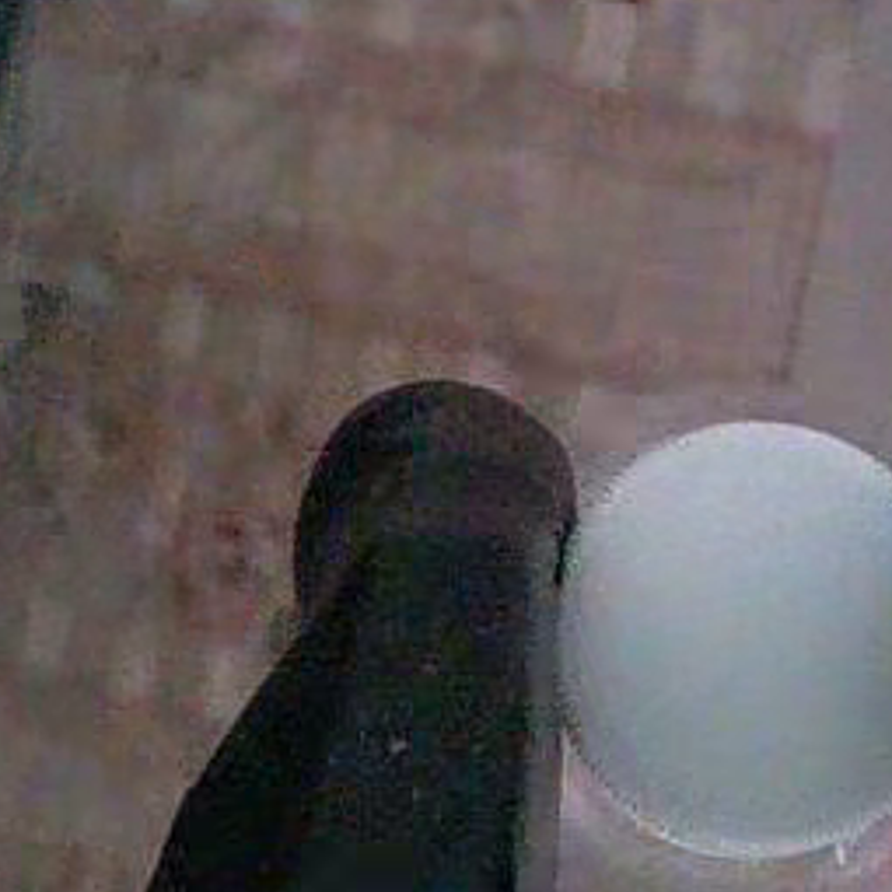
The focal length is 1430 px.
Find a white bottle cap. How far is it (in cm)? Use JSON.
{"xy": [760, 638], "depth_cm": 9.0}
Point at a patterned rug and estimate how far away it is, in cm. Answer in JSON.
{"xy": [432, 225], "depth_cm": 66.9}
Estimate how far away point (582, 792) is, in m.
0.10
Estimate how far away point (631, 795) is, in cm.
8.9
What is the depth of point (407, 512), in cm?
8.0
